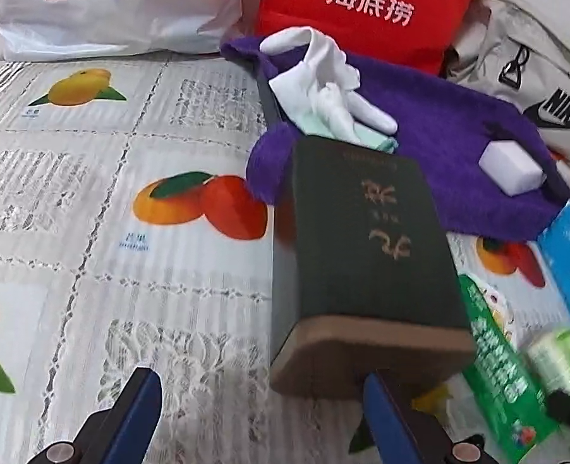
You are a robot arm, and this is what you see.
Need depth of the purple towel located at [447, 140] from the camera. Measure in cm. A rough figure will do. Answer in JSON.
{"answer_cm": 38}
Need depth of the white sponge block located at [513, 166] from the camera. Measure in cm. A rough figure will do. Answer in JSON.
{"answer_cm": 33}
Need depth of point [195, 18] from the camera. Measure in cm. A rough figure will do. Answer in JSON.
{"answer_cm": 33}
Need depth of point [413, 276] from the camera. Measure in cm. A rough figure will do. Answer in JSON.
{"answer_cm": 16}
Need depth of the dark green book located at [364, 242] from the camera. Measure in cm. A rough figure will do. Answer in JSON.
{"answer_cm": 16}
